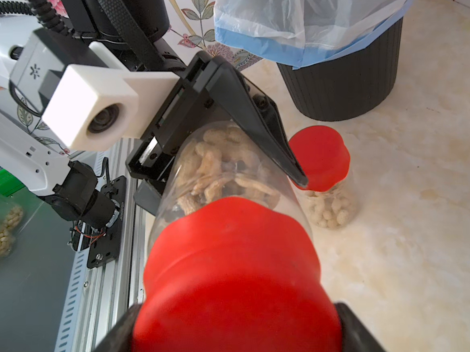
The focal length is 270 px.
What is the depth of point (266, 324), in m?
0.07
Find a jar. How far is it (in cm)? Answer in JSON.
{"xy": [340, 201], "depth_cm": 34.7}
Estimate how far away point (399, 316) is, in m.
0.29
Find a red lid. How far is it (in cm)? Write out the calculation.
Location: (318, 147)
Opposite edges: (315, 125), (326, 190)
Apparent size = √((326 − 315)² + (190 − 125)²) = 66 px
Actual size ≈ 7.2 cm
Depth = focal length × actual size ÷ apparent size = 270 × 7.2 ÷ 66 = 29.5 cm
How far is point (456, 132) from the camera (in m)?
0.38
